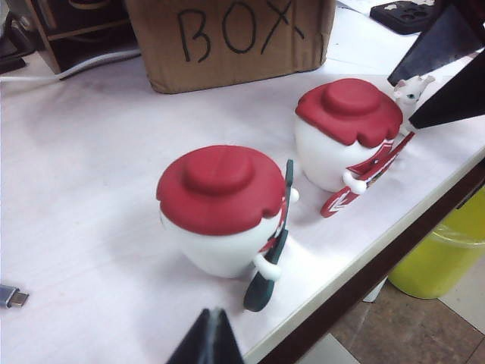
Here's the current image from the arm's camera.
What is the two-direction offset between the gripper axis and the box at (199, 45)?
0.041 meters to the left, then 0.035 meters up
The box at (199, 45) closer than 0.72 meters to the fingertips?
yes
